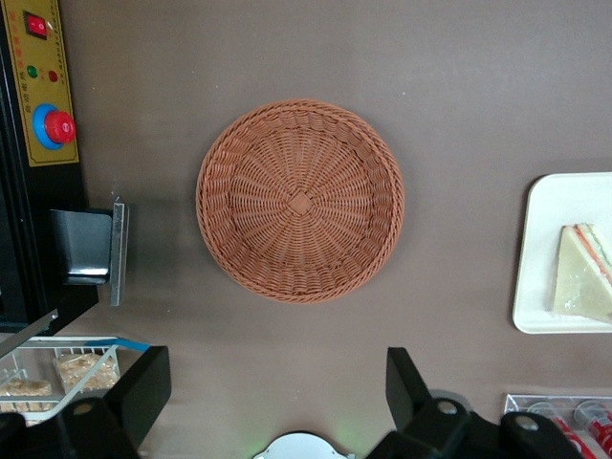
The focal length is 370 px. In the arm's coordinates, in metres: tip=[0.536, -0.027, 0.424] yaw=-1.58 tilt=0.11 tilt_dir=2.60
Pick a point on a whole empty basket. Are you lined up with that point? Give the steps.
Whole empty basket: pixel (300, 200)
Spot straight below the gripper: (314, 198)
Offset right in the picture ≈ -0.020 m
Offset up in the picture ≈ -0.003 m
Picture right, in the arm's axes = (cos(yaw), sin(yaw)) = (cos(-1.58), sin(-1.58)) = (-0.009, -1.000)
Picture up, in the arm's axes = (-sin(yaw), cos(yaw)) = (1.000, -0.009)
Move = offset right × picture right + offset up × picture up = -0.020 × (-0.009, -1.000) + (-0.003) × (1.000, -0.009) = (-0.003, 0.020) m
Target = tip + move = (0.536, -0.027) + (-0.003, 0.020) = (0.533, -0.007) m
Distance to move = √((-0.003)² + 0.020²) = 0.02022 m
Lined up (within 0.02 m)? 0.02022 ≥ 0.02, so no
